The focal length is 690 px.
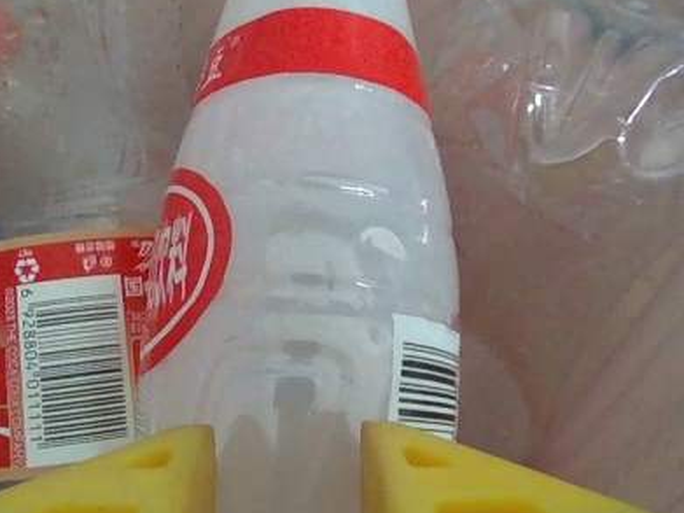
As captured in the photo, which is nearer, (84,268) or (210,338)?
(210,338)

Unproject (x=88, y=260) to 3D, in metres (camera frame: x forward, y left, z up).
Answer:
(0.128, 0.049, -0.001)

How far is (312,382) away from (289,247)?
0.061ft

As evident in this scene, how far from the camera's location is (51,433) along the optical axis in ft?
0.40

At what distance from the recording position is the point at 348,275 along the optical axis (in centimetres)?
9.6

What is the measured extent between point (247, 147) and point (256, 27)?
0.079 feet

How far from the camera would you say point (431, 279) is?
0.10 metres

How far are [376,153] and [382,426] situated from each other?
0.131ft

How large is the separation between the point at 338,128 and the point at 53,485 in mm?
62

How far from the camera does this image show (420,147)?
113mm

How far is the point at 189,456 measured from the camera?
80mm

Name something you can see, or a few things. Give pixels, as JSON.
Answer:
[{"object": "clear plastic bottle", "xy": [312, 223]}, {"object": "red-labelled bottle", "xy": [48, 135]}]

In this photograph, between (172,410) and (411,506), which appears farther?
(172,410)

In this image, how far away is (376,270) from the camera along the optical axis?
0.322ft

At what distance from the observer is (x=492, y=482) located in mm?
76

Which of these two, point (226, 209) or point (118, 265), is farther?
point (118, 265)

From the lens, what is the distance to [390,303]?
0.10m

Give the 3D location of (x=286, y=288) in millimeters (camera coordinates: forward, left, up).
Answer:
(95, 8, -4)
